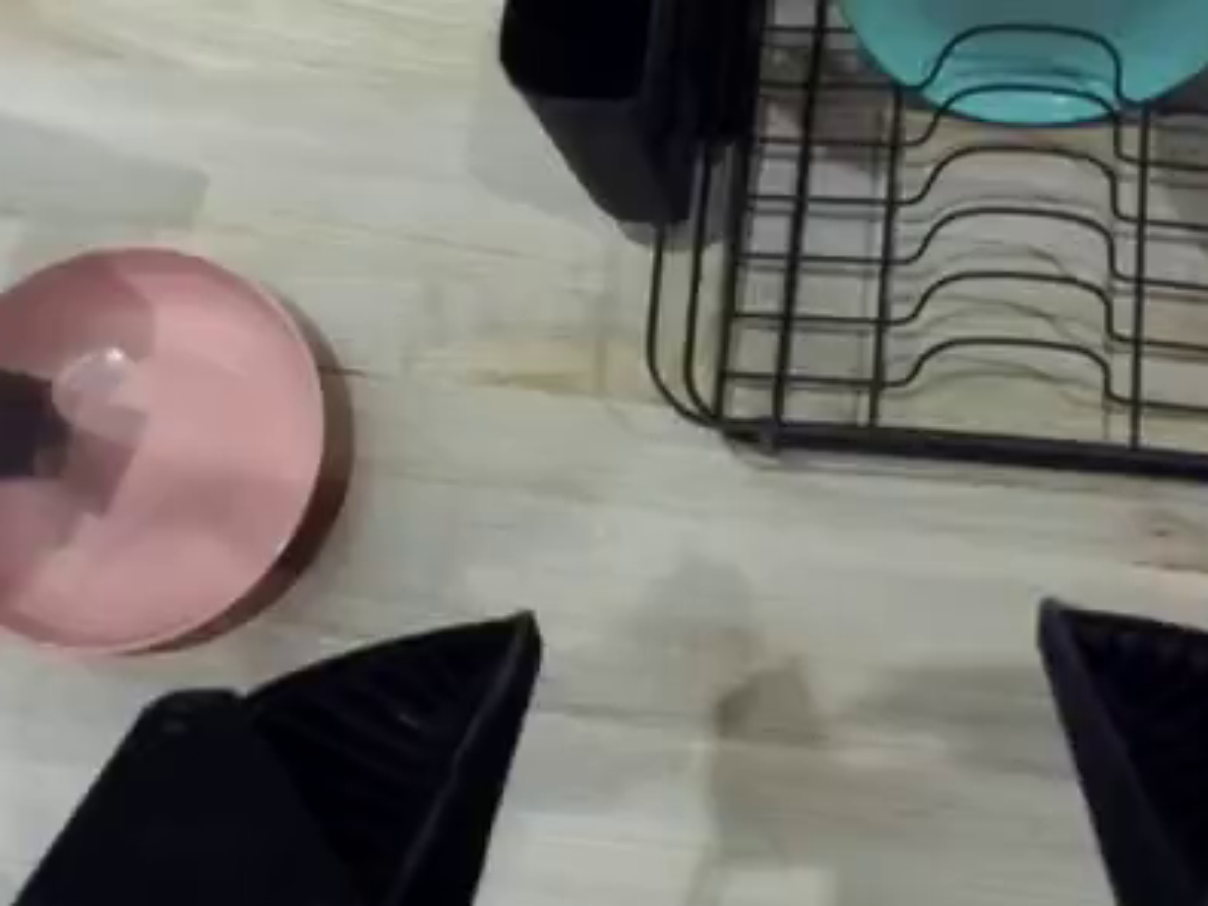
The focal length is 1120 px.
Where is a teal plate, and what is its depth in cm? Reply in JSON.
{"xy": [1008, 74], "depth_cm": 49.1}
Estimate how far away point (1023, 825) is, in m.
0.452
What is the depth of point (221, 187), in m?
0.512
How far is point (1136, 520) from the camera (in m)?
0.473
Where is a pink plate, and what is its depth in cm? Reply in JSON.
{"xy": [105, 559], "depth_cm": 48.3}
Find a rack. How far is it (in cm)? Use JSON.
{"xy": [965, 291], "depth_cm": 49.4}
